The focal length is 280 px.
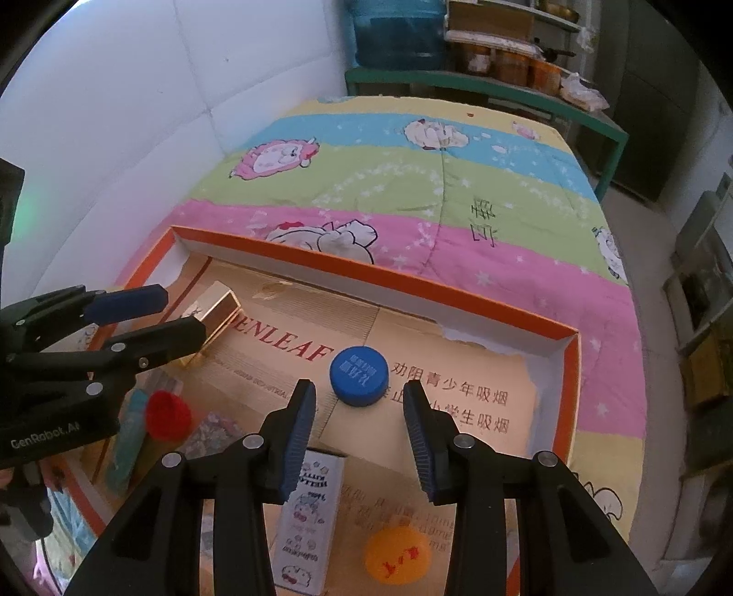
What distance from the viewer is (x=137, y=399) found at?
133 mm

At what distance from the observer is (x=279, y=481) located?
6.6 cm

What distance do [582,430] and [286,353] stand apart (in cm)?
18.3

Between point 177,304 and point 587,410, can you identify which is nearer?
point 587,410

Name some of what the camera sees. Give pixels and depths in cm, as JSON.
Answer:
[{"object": "orange cap", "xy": [397, 555], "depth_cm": 8.8}, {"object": "blue cap", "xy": [358, 369], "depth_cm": 13.5}]

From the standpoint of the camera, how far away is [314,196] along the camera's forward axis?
9.41 inches

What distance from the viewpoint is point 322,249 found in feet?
0.630

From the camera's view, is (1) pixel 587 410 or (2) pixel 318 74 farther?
(2) pixel 318 74

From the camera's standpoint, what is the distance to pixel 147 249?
9.38 inches

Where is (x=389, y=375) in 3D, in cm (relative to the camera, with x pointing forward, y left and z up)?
(14.6, -1.5, -3.2)

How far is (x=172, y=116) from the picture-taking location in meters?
0.230

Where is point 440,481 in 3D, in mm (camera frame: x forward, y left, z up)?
(66, -22, -46)

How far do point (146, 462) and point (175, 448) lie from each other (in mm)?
31

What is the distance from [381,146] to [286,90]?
0.315 m

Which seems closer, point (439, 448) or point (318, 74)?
point (439, 448)

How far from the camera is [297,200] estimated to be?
240mm

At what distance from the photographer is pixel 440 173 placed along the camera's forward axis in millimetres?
247

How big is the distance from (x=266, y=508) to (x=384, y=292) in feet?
0.438
